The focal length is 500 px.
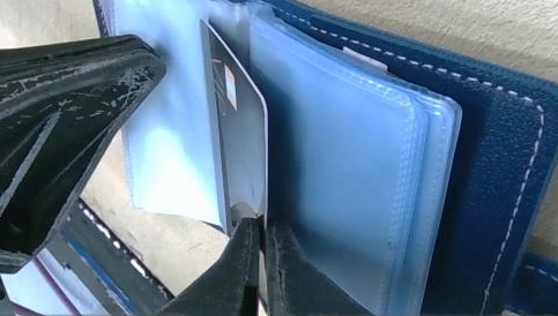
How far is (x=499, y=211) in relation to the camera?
99 mm

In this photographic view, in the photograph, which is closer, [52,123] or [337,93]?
[337,93]

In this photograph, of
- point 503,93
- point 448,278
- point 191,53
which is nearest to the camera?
point 503,93

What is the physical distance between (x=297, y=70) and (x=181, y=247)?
15.9 centimetres

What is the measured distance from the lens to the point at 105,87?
15.6 centimetres

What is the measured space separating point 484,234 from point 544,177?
0.02m

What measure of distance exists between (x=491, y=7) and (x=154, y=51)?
106mm

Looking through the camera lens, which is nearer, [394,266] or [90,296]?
[394,266]

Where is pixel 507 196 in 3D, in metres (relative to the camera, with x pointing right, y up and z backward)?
(0.044, -0.007, -0.097)

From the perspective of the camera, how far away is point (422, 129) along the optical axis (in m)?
0.10

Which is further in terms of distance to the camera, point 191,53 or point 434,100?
point 191,53

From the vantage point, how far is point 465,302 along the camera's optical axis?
113 mm

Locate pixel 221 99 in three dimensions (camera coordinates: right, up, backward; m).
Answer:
(-0.017, 0.017, -0.147)

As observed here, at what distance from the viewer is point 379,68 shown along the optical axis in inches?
4.24

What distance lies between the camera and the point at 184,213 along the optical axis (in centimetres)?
19.6

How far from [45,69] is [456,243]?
12.1 centimetres

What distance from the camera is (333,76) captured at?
4.31 inches

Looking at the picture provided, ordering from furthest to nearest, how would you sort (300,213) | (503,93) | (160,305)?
1. (160,305)
2. (300,213)
3. (503,93)

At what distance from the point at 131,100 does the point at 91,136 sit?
0.059 ft

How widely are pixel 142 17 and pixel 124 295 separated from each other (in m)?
0.24

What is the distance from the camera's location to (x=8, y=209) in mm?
163

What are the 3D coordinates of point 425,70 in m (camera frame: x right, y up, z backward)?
(0.029, 0.017, -0.101)

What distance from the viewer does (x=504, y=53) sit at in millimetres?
99
